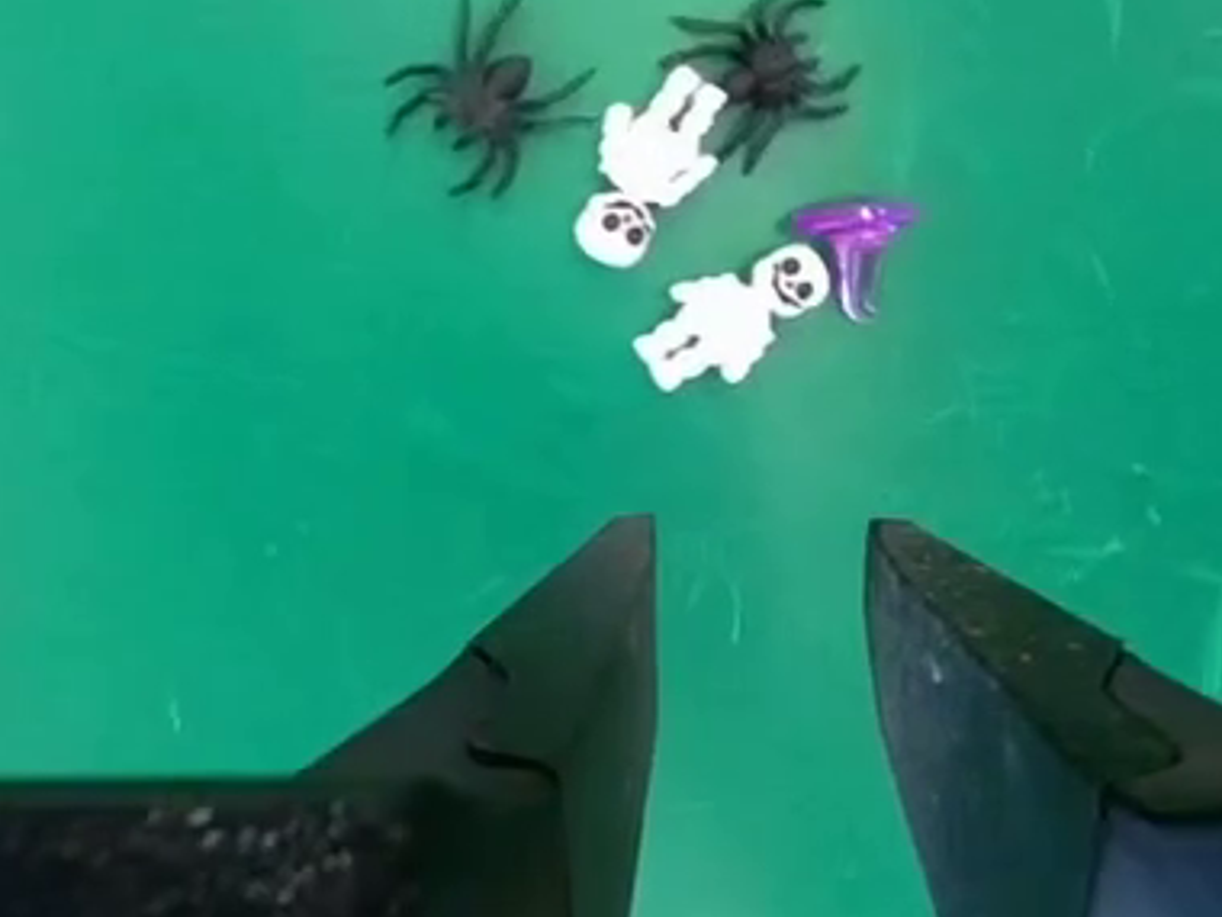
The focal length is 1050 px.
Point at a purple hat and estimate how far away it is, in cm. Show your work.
Position in the image: (857, 242)
Opposite edges: (789, 221), (880, 261)
Apparent size = √((880 - 789)² + (261 - 221)²) = 99 px
Physical size ≈ 1.9 cm
Distance = focal length · physical size / apparent size = 1050 · 1.9 / 99 = 20.2 cm
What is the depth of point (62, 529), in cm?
17.2
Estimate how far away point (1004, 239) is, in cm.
20.0
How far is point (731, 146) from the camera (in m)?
0.19
